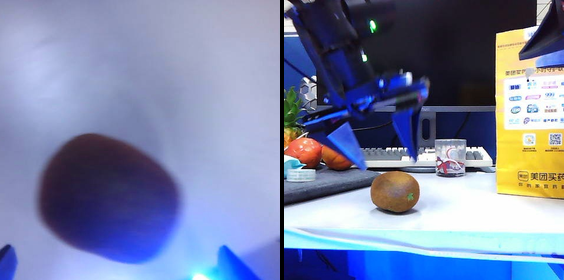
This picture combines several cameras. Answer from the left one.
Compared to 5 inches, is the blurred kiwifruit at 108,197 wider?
no
